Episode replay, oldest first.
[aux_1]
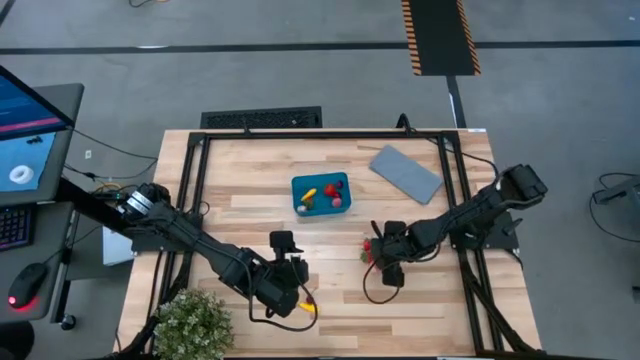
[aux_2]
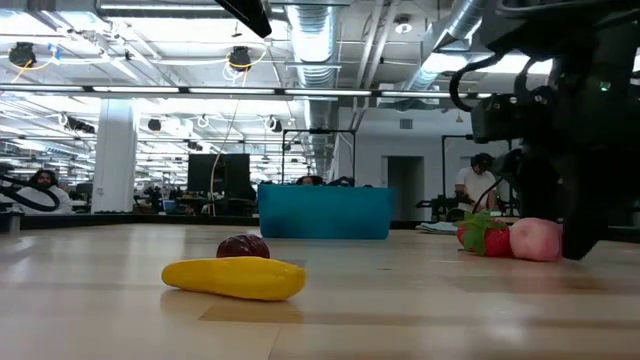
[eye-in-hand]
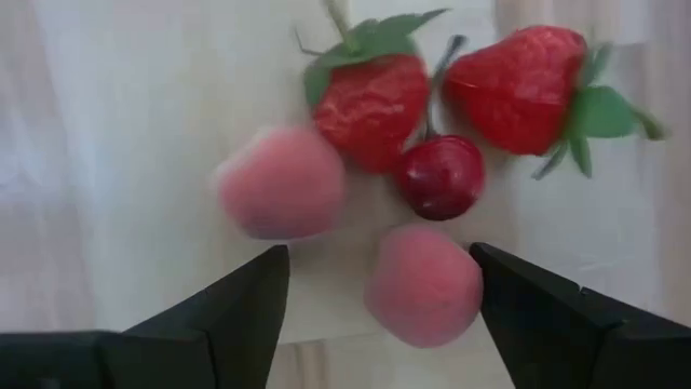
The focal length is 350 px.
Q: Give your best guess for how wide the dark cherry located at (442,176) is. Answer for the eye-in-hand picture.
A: 24 millimetres
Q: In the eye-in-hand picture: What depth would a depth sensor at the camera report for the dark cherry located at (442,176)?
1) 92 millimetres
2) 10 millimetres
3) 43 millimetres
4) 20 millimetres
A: 1
